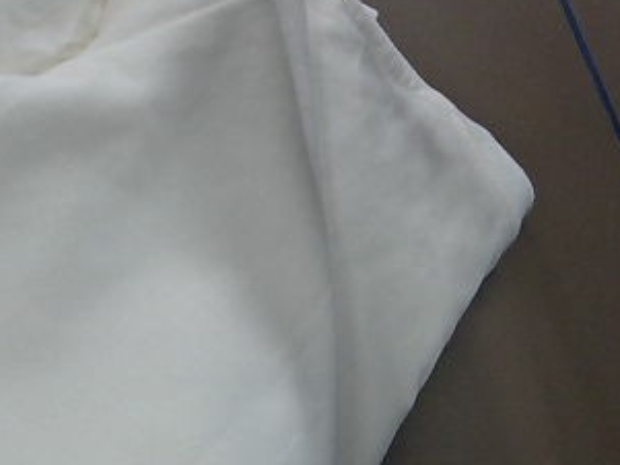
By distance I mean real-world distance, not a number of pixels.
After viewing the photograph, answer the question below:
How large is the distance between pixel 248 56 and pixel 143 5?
0.127ft

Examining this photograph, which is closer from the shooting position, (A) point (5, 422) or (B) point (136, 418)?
(A) point (5, 422)

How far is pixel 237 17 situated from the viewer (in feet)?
1.026

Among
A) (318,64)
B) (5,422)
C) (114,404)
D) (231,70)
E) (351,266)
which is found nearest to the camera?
(5,422)

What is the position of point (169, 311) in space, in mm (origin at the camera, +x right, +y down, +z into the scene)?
(-41, 23, 279)

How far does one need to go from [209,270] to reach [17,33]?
0.090m

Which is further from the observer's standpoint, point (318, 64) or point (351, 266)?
point (318, 64)

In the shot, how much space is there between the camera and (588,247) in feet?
1.643

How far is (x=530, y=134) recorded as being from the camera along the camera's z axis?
0.494 m

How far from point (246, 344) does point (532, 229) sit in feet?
0.723

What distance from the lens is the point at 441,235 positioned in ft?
1.324

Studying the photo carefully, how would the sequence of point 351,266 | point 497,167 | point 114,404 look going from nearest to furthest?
1. point 114,404
2. point 351,266
3. point 497,167

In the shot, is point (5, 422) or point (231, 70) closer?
point (5, 422)

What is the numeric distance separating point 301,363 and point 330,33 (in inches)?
6.05

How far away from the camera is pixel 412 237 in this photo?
391 millimetres

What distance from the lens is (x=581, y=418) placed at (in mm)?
450

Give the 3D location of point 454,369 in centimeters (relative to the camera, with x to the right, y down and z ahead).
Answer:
(5.9, 5.6, 39.4)

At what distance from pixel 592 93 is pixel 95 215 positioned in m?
0.373

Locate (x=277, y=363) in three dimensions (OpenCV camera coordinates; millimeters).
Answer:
(-10, 41, 300)

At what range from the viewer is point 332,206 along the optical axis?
0.362 metres

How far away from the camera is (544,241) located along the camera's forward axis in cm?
47.3

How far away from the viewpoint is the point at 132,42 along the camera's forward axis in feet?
0.949

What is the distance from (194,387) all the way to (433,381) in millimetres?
138
